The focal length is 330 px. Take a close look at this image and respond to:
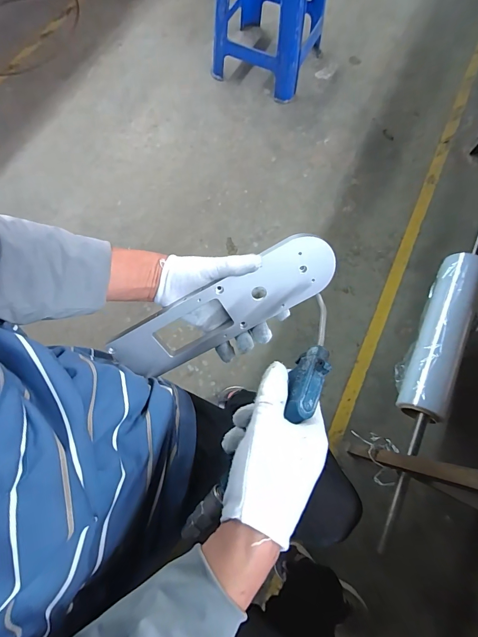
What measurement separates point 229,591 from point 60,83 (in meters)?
1.632

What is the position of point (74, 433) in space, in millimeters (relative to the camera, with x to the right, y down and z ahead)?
(-147, 102, 289)

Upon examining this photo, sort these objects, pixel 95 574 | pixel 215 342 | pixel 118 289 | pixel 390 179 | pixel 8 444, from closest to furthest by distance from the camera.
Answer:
pixel 8 444 < pixel 95 574 < pixel 118 289 < pixel 215 342 < pixel 390 179

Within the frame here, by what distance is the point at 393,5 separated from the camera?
1185 millimetres

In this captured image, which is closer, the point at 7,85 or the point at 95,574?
the point at 95,574

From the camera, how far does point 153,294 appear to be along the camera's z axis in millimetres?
410

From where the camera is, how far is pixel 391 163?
3.610ft

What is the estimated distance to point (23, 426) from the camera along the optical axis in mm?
259

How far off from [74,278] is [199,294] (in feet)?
0.453

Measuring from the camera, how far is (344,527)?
17.54 inches

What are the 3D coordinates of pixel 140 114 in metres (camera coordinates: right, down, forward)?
(-0.364, -0.756, 1.214)

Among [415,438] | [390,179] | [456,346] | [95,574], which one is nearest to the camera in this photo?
[95,574]

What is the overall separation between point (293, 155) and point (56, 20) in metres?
1.109

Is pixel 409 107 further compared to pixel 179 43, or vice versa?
pixel 179 43

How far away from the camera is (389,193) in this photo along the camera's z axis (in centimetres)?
107.5

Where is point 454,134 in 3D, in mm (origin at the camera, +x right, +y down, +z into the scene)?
(728, -621, 1107)

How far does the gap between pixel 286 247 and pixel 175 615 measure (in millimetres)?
334

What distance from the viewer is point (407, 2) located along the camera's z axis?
1175 mm

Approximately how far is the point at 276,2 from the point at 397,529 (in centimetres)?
171.0

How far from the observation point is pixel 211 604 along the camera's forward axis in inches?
8.09

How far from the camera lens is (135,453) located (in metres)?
0.344

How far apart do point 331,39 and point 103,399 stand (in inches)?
59.04

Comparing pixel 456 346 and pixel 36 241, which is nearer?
pixel 36 241
